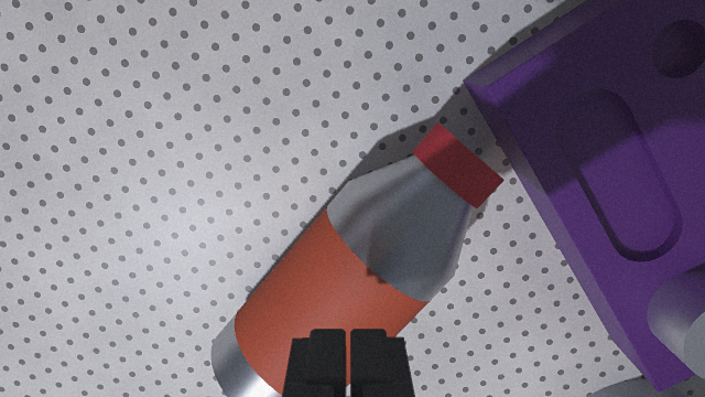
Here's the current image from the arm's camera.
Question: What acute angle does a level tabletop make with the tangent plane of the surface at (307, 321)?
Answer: ~21 deg

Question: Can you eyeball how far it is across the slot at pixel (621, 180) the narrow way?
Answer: ~0.024 m

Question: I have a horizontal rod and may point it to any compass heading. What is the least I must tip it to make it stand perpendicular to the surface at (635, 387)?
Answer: ~0 deg

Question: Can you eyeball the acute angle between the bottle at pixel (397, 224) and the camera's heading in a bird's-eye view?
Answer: ~39 deg

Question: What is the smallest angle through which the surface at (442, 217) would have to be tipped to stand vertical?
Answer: ~61 deg

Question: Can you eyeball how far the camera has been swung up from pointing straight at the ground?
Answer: ~17 deg

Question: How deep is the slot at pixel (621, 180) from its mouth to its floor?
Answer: ~0.005 m

